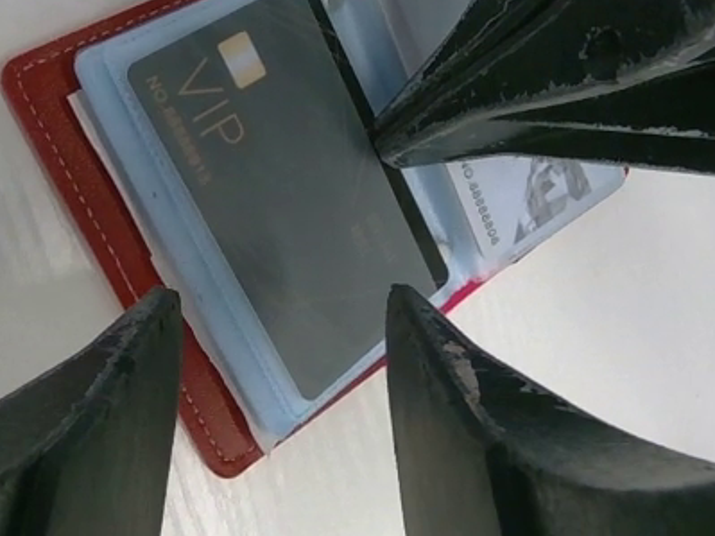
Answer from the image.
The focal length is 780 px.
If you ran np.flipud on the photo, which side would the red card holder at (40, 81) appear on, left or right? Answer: left
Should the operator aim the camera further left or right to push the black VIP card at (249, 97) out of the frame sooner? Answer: right
